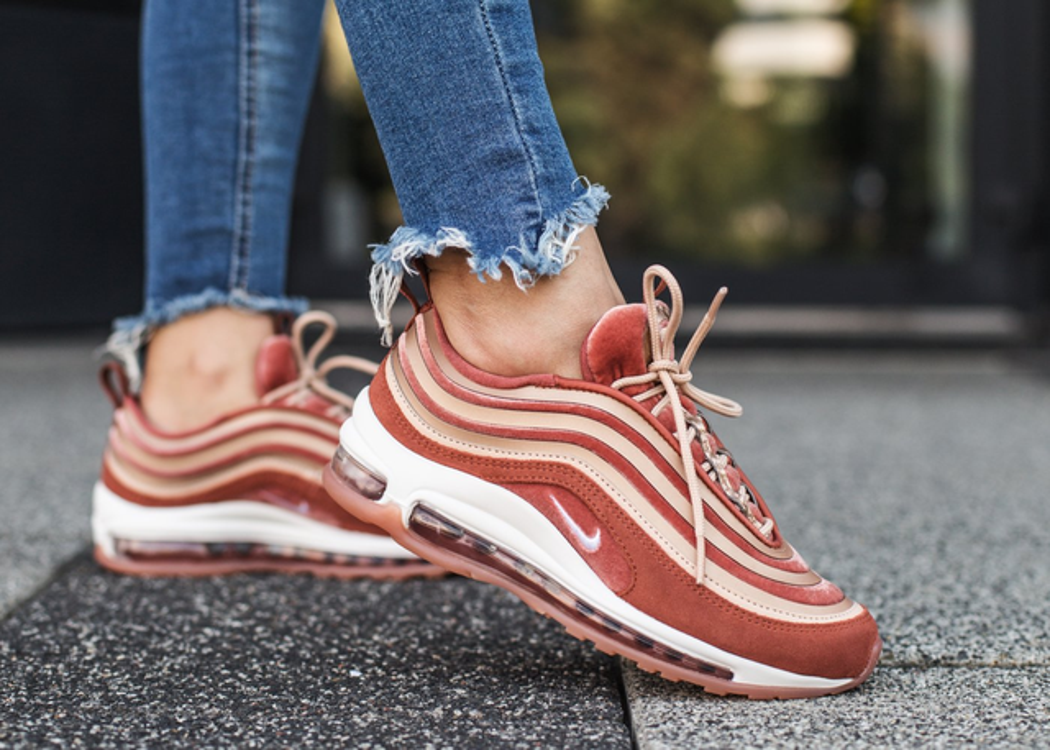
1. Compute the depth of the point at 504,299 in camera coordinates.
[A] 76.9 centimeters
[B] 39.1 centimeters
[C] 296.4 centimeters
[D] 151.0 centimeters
[A]
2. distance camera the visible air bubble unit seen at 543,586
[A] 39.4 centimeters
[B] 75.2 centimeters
[B]
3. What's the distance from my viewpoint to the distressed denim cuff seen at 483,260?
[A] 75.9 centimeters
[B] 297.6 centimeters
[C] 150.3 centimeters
[A]
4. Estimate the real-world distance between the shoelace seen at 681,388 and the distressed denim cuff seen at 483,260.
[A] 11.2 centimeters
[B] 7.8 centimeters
[A]
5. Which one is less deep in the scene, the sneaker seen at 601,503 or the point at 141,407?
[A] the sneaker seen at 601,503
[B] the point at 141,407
[A]
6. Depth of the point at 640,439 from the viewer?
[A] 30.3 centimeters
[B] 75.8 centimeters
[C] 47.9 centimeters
[B]
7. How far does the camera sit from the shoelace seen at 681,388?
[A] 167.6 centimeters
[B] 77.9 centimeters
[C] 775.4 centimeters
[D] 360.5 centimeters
[B]
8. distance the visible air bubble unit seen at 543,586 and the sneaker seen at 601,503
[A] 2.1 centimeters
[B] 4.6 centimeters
[B]
